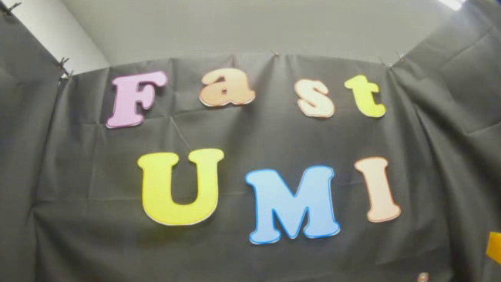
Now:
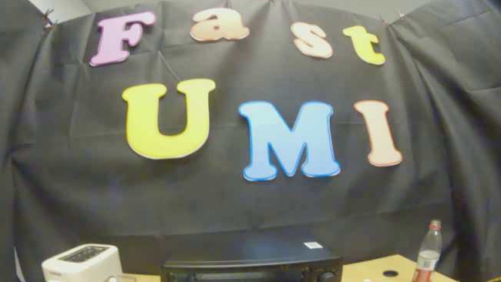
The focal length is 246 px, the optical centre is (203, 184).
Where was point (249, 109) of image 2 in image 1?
[255, 177]
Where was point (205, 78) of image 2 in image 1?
[214, 147]
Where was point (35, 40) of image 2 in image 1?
[52, 92]
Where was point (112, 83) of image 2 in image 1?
[127, 148]
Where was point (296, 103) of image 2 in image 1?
[299, 169]
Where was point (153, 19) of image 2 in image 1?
[165, 80]
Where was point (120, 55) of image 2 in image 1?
[134, 118]
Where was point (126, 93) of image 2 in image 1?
[141, 160]
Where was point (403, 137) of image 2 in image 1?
[402, 190]
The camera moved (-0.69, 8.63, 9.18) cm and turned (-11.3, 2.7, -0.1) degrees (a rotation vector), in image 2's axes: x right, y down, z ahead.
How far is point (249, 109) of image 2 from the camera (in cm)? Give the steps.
Match in image 1: (255, 177)
Lens distortion: too large to triangulate
Estimated depth ≈ 84.8 cm
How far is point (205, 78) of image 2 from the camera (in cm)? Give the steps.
Match in image 1: (214, 147)
Lens distortion: too large to triangulate
Estimated depth ≈ 87.2 cm
